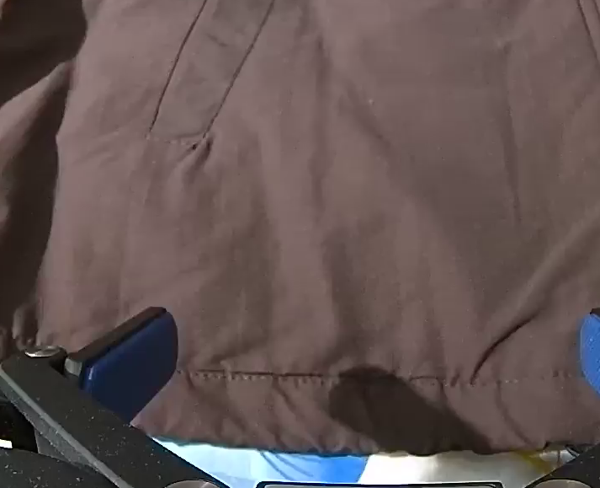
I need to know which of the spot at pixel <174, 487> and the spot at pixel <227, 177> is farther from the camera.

The spot at pixel <227, 177>.

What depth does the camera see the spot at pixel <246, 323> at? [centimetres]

~19.0 cm.

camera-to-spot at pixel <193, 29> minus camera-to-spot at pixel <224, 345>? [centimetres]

~4.6 cm.

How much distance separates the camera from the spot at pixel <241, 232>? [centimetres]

~20.1 cm.

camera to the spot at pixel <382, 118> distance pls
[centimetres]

~21.4 cm.

